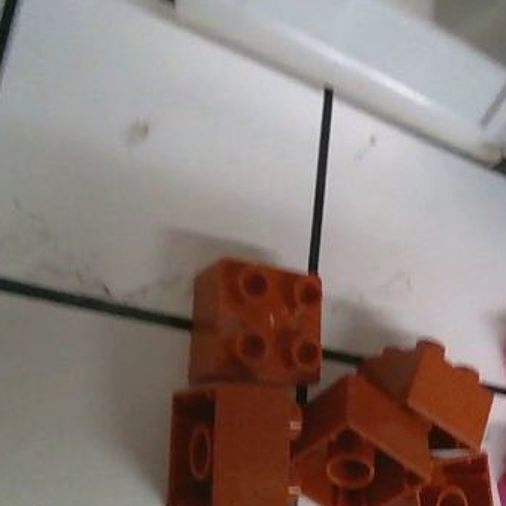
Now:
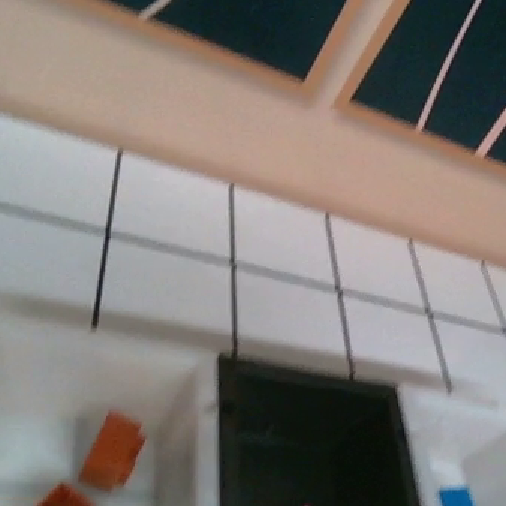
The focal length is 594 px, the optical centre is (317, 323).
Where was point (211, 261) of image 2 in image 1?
out of view
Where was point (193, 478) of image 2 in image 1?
out of view
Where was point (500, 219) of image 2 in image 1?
out of view
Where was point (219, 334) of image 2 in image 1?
out of view
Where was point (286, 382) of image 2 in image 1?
out of view
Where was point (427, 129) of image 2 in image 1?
out of view
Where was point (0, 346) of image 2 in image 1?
out of view
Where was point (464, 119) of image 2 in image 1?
out of view
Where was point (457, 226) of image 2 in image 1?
out of view
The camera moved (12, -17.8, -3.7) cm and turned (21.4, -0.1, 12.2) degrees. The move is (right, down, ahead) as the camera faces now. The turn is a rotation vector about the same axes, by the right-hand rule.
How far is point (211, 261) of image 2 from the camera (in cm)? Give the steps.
Same point in image 1: out of view, so can't triangulate
Depth by eye ≈ 47.7 cm
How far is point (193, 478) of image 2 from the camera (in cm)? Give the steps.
Same point in image 1: out of view, so can't triangulate
Depth by eye ≈ 28.7 cm
